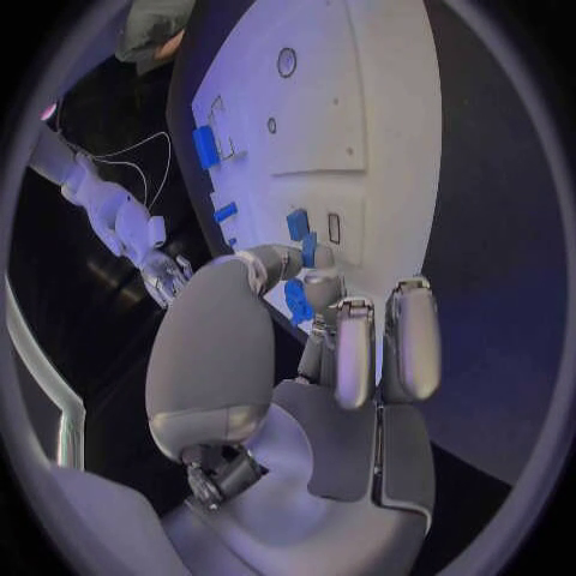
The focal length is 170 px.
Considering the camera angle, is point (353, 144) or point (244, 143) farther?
point (244, 143)

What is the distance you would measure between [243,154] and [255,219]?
0.269 ft

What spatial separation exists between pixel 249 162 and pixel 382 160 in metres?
0.17

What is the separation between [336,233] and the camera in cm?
14.6

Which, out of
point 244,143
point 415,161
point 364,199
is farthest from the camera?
point 244,143

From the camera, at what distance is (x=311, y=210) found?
0.15 metres

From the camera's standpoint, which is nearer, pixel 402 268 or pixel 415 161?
pixel 415 161

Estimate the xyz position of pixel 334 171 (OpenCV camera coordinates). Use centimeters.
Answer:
(3.7, -7.9, 12.2)

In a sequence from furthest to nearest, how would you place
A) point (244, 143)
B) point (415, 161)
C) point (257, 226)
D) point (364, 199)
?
point (257, 226) → point (244, 143) → point (364, 199) → point (415, 161)

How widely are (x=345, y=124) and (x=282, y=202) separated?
10.5cm

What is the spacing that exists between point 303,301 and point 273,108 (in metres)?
0.20

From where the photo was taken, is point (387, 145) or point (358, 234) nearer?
point (387, 145)

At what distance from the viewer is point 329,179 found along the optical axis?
12.9cm

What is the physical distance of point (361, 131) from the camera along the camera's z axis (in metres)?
0.09

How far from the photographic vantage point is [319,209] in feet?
0.48

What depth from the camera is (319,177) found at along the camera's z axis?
13.4cm

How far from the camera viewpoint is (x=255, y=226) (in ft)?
0.84

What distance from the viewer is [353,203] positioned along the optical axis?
4.71 inches

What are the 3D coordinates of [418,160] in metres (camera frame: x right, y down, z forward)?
(0.082, -0.066, 0.073)

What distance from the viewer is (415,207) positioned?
0.291 ft

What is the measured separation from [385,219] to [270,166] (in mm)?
127

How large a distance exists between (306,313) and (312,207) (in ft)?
0.44

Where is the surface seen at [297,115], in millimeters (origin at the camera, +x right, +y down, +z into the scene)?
(5, -117, 109)
